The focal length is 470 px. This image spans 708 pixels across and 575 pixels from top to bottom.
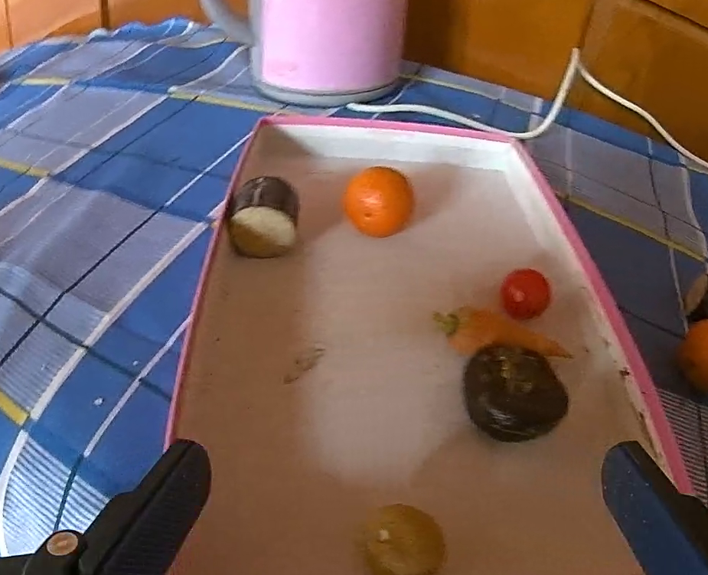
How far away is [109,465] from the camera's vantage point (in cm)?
15.6

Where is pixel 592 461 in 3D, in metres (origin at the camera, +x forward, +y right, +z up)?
(0.169, 0.099, -0.073)

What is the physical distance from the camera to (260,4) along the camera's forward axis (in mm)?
345

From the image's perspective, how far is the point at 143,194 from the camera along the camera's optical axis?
29.0 cm

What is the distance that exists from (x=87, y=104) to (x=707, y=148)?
69.4 centimetres

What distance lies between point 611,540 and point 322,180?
0.258 m

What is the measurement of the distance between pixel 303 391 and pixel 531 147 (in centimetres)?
30.7

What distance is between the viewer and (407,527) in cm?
12.9

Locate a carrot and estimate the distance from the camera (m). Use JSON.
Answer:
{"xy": [501, 331], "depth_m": 0.198}

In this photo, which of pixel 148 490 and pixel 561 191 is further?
pixel 561 191

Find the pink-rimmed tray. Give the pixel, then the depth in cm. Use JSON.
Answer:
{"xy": [396, 319], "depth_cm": 22.0}

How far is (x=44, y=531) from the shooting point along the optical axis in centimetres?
14.1

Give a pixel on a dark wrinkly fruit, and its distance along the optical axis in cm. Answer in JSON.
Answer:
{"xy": [514, 395], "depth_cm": 16.5}

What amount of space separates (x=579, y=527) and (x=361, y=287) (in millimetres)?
149

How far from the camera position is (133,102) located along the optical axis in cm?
40.2

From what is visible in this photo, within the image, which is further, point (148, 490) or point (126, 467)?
point (126, 467)

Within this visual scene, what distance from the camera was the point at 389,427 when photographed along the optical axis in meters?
0.179

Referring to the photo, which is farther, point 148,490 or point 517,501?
point 517,501

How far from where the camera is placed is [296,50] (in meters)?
0.361

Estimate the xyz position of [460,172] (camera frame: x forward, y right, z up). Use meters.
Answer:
(0.320, 0.074, 0.082)
